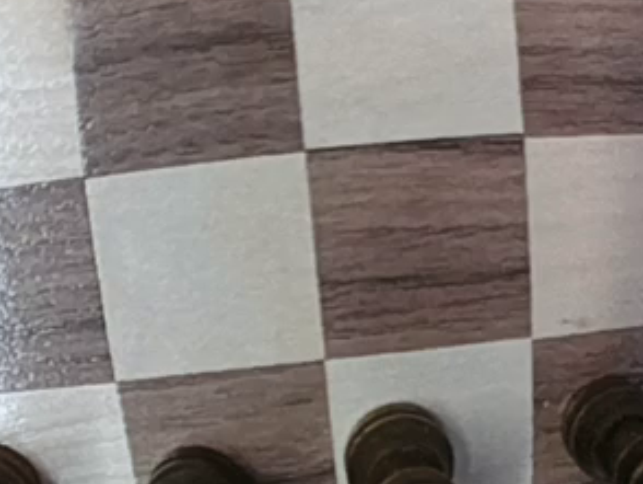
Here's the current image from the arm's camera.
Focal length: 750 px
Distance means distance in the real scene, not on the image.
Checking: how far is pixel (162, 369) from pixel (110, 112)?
3.7 cm

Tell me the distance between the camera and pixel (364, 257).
10.4 cm

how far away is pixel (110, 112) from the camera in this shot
9.9 cm

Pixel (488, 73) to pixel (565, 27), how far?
1.4 cm

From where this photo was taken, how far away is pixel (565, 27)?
10.0 cm

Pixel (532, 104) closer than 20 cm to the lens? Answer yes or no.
yes

